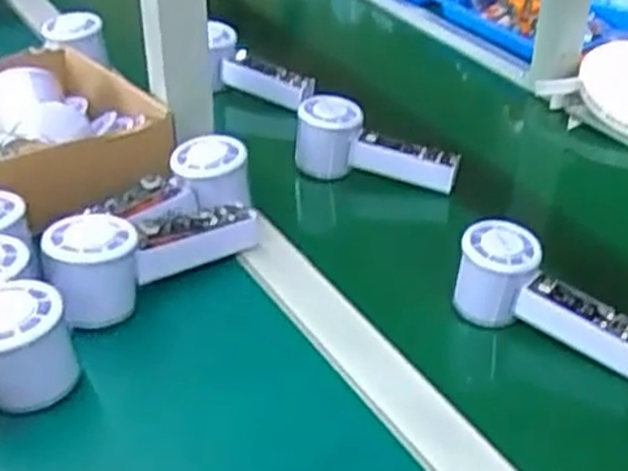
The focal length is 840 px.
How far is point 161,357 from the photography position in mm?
586

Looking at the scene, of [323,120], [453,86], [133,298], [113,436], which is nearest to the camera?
[113,436]

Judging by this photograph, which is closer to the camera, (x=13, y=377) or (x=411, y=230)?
(x=13, y=377)

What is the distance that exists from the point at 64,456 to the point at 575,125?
0.670 m

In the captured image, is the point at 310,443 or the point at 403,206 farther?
the point at 403,206

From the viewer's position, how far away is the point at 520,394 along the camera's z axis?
616 millimetres

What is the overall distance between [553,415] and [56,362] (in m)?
0.340

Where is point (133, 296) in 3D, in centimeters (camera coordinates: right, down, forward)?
(-12.0, 4.1, 60.6)

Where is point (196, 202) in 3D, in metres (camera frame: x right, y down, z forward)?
(-0.088, -0.026, 0.683)

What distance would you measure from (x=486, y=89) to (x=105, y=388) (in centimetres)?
67.7

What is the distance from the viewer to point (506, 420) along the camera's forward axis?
0.628m

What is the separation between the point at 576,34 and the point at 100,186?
0.589 m

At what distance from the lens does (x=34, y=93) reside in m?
0.747

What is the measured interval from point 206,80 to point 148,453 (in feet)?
1.581

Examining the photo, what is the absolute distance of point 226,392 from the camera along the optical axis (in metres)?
0.562

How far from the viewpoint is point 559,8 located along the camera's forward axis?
0.958 m

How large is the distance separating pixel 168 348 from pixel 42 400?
8.4 centimetres

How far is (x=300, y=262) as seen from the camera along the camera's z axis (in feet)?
2.188

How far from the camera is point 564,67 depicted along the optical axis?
0.920 metres

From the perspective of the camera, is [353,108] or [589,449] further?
[353,108]

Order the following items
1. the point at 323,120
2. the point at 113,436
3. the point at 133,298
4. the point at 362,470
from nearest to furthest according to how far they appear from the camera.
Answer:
1. the point at 362,470
2. the point at 113,436
3. the point at 133,298
4. the point at 323,120

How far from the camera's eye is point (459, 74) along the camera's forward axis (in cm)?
114.0

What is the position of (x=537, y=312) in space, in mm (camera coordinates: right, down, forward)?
(159, 56, 582)
